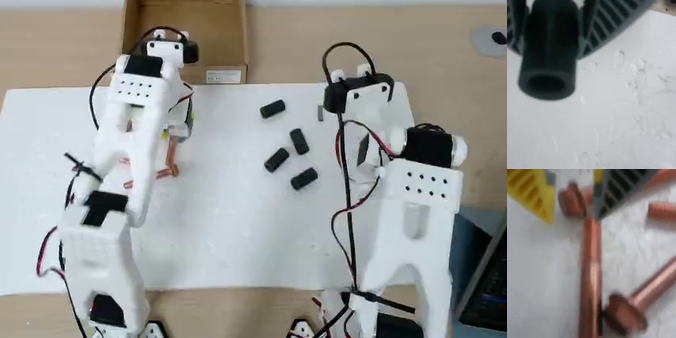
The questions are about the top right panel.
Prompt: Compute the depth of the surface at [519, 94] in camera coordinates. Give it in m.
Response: 0.226m

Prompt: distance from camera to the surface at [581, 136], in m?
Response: 0.250m

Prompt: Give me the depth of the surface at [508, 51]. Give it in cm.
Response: 20.8cm

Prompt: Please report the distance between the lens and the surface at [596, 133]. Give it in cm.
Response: 24.9cm

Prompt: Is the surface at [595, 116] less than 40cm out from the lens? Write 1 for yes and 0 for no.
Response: 1

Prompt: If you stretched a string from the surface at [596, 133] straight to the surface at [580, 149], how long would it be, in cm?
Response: 3.7cm

